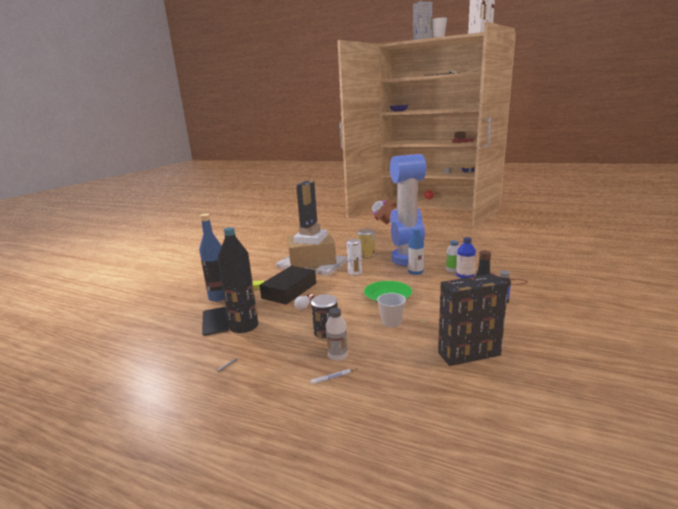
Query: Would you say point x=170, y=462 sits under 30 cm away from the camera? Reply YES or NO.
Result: NO
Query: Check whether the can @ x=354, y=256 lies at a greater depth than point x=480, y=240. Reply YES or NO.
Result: NO
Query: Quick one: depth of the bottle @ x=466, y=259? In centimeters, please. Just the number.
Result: 145
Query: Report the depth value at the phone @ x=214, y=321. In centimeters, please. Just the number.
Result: 127
